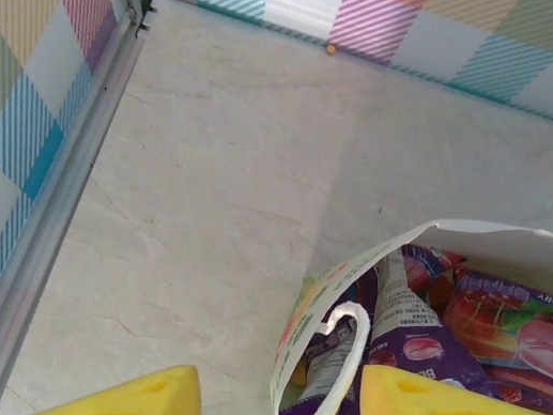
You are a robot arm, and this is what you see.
the purple packet at 410,340 separation from fingertips = 13.2 centimeters
